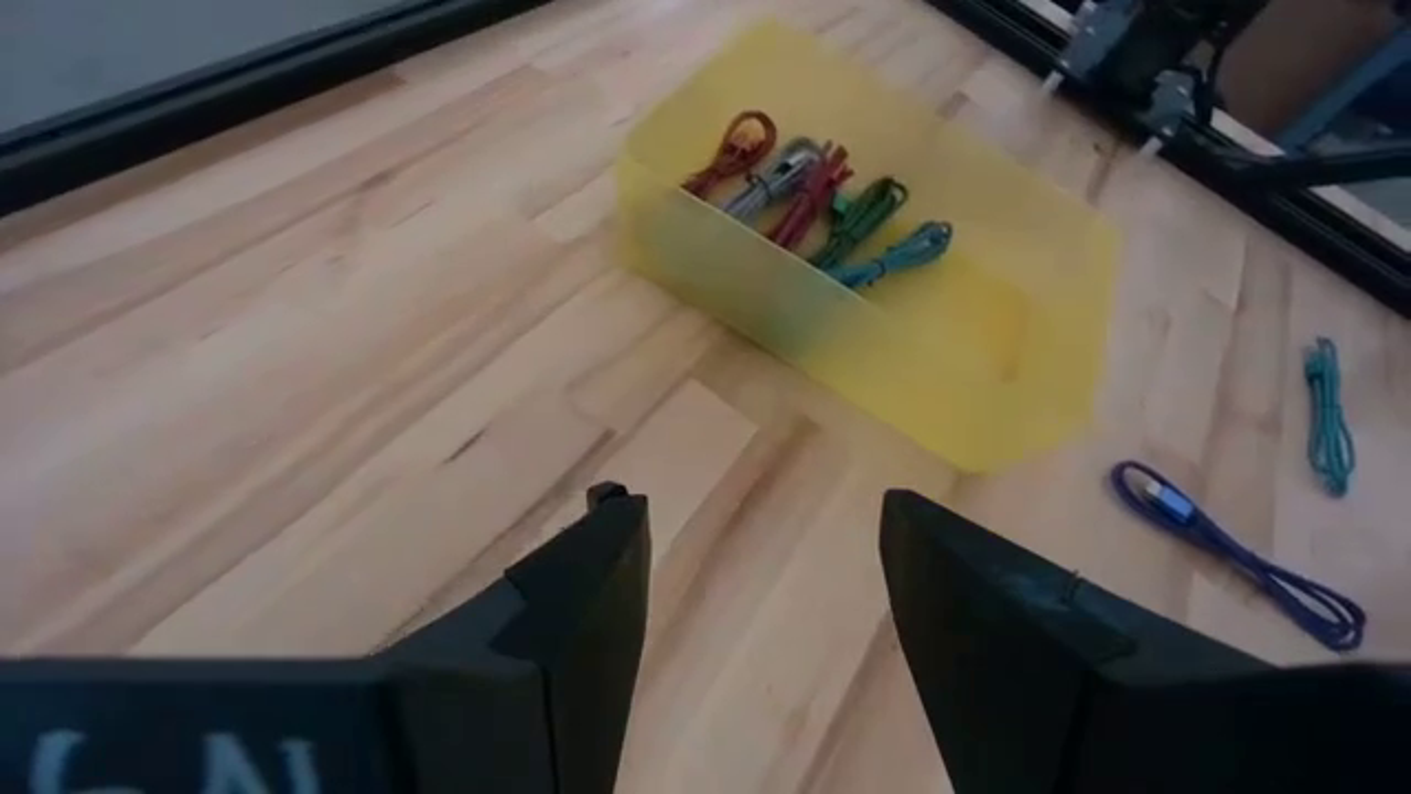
Q1. Longest side of the yellow plastic tray — how long? (Unit: millimetres)
A1. 258

Q2. I want to know how far the yellow plastic tray is from the camera. (Unit: millimetres)
A2. 312

